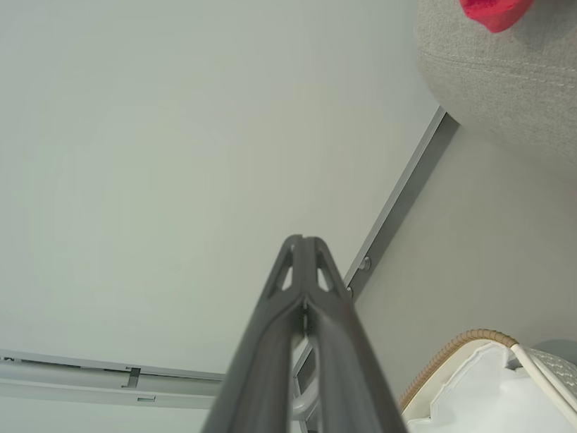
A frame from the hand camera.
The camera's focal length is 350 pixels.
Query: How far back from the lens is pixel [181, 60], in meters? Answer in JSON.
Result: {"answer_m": 0.539}
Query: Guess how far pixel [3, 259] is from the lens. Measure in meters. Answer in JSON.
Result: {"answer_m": 0.631}
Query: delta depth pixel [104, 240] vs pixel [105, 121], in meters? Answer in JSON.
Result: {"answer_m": 0.096}
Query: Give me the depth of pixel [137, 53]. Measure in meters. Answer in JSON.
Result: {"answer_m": 0.523}
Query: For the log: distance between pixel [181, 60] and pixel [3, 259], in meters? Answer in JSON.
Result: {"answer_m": 0.495}
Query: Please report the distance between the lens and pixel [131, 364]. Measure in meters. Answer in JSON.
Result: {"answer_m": 0.820}
